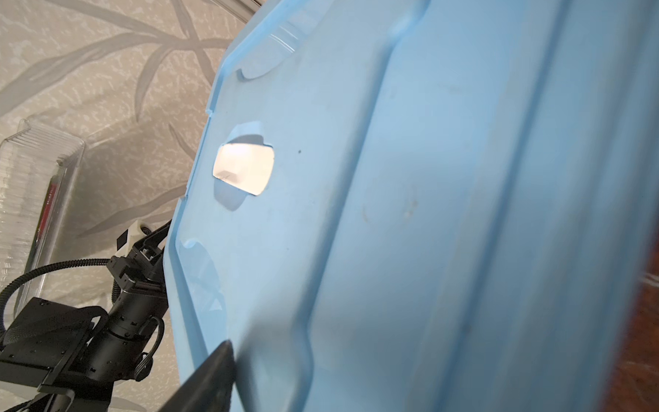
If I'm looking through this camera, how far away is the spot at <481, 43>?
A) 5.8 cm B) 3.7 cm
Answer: A)
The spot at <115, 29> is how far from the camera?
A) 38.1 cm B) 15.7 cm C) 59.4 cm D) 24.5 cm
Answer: A)
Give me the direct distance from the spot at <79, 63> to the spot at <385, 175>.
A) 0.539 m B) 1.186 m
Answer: A)
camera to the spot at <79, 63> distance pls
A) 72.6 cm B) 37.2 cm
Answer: B)
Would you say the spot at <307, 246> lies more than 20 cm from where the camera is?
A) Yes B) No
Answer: B)
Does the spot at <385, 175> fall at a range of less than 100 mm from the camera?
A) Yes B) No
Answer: A)
